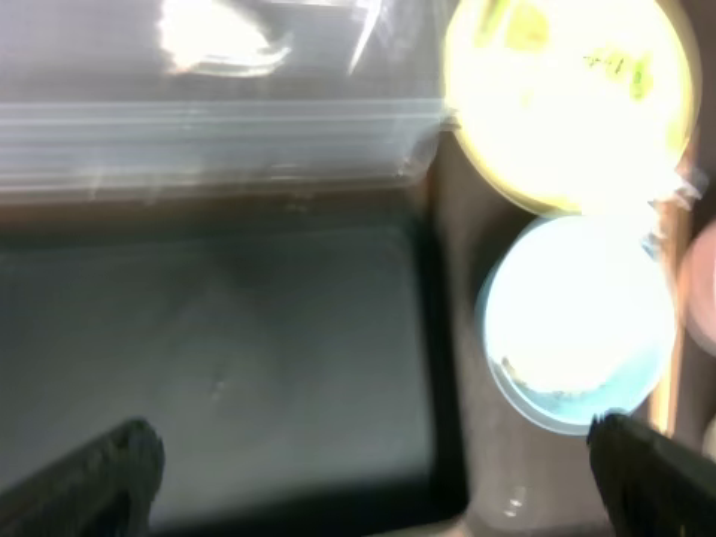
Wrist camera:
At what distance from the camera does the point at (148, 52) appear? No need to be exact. 29 cm or so.
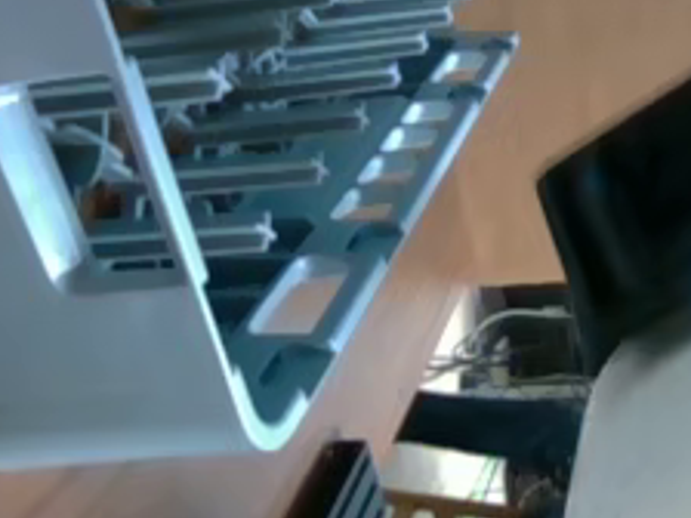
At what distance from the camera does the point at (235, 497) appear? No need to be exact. 51 cm or so.
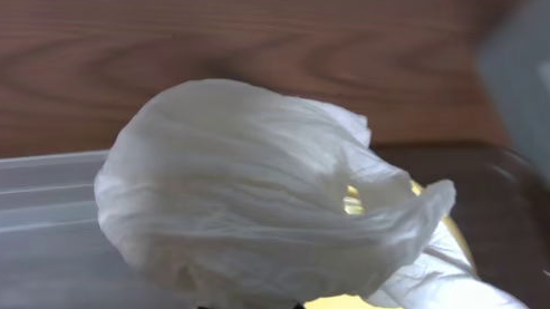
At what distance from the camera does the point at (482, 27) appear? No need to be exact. 43 cm or so.
